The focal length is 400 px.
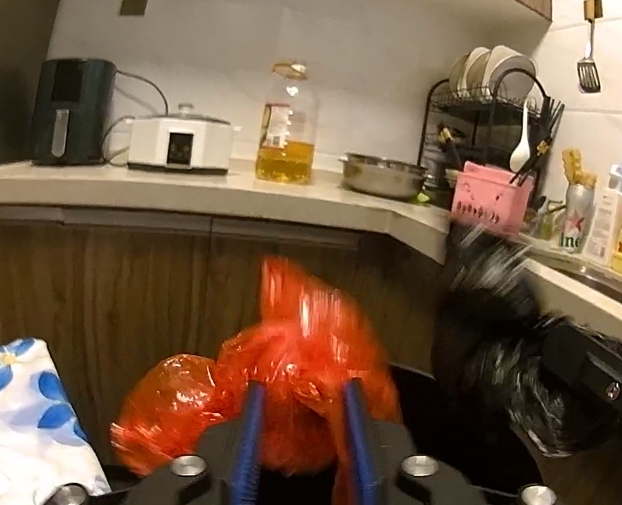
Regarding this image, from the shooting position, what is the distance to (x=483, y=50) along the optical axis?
98.9 cm

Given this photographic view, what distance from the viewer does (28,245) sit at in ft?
2.061

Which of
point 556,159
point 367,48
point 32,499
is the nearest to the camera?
point 32,499

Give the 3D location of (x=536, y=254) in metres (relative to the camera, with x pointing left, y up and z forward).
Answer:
(-0.466, 0.006, 0.726)

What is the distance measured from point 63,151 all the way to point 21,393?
76.0 cm

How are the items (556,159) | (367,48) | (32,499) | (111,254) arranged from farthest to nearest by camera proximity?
(367,48) > (556,159) > (111,254) > (32,499)

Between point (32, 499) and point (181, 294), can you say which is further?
point (181, 294)

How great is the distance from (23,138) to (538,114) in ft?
5.027

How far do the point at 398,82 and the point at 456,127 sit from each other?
0.262 m

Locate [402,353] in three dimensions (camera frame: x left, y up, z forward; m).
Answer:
(-0.169, -0.183, 0.694)

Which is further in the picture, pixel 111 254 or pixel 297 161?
pixel 297 161

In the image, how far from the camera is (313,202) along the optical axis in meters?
0.725

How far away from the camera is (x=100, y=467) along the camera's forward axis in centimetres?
23.2

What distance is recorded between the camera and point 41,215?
0.624 meters

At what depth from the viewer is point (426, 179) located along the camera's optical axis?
1141 mm

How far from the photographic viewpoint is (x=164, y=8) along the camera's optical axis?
40.98 inches

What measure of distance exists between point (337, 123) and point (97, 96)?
0.755 metres

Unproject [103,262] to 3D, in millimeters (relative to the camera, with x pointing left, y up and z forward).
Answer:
(392, -11, 677)

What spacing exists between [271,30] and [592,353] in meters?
1.305

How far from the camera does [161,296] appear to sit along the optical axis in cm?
72.0

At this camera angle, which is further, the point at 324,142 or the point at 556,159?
the point at 324,142

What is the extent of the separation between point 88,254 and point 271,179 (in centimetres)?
53.3

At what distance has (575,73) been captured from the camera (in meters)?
0.895
